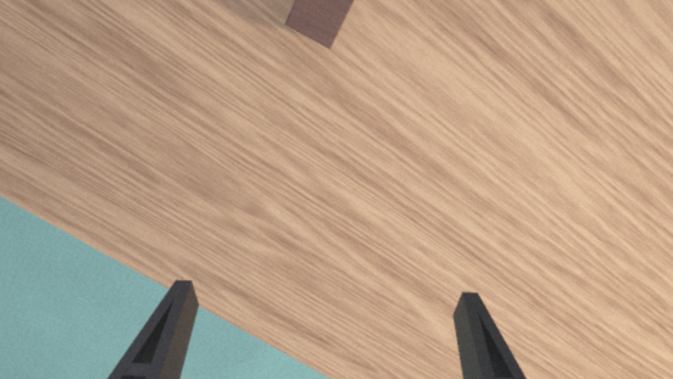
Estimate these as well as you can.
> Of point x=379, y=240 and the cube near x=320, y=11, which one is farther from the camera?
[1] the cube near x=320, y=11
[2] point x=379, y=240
[2]
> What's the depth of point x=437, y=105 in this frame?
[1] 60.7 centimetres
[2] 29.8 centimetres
[2]
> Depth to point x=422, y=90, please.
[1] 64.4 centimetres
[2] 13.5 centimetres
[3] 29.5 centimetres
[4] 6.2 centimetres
[3]
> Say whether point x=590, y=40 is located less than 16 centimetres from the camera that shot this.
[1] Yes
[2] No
[2]
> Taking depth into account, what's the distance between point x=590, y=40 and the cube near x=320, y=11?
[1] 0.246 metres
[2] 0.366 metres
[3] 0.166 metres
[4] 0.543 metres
[3]
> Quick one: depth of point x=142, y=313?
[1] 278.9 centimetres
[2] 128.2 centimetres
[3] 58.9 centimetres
[2]
